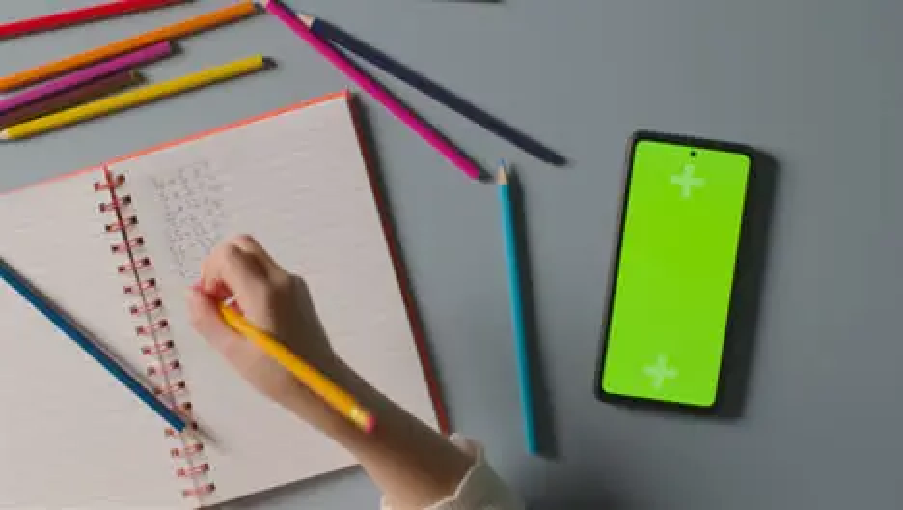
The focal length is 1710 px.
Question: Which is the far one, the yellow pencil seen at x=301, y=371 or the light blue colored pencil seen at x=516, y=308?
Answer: light blue colored pencil

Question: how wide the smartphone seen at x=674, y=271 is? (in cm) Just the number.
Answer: 7

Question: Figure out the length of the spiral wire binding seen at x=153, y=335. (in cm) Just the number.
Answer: 21

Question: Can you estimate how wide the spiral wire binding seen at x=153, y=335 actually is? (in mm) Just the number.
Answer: 17

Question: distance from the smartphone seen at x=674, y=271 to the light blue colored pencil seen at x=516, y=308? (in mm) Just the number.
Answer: 98

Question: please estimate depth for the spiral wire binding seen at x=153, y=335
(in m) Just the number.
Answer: 1.05

